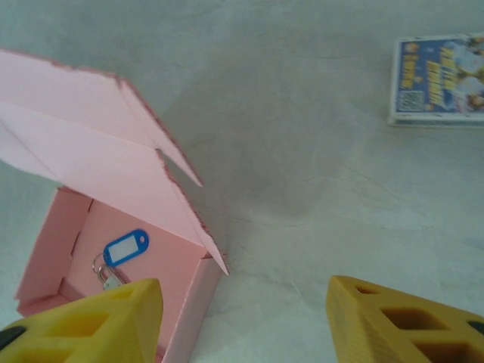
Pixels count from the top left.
Prompt: Would packing the padlock away shrink the tally of items left of the gripper in the camera's view? Format: JSON
Response: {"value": "yes"}

Prompt: Do you agree or disagree: the gripper isn't to the left of the blue plastic key tag at x=131, y=245 in the wrist camera image. Format: JSON
Response: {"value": "agree"}

Prompt: Seen from the wrist camera, should the robot steer its gripper right or left to retreat from the padlock? Format: JSON
Response: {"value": "right"}

